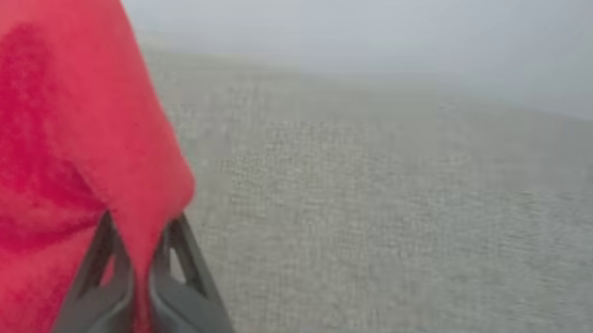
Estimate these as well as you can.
**How far is the spot at pixel column 310, row 160 from me, looking through this camera?**
8.9 inches

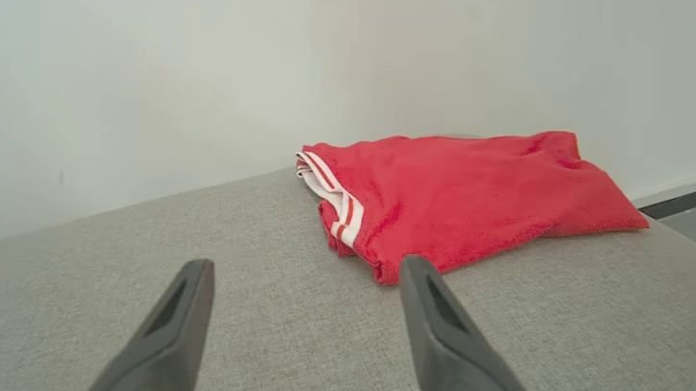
**How far is the spot at pixel column 138, row 191 from me, looking through this camera?**
23.1 inches

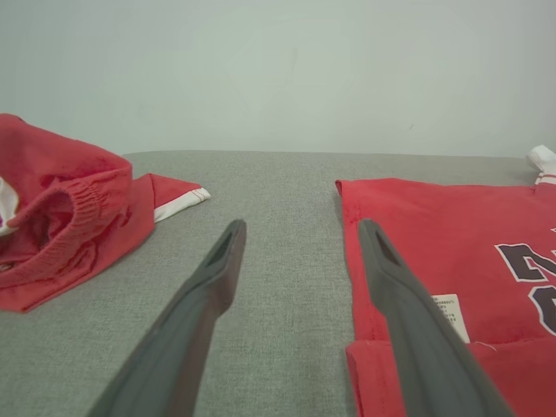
**How far is the spot at pixel column 38, row 289 from me, looking through this camera?**
8.5 inches

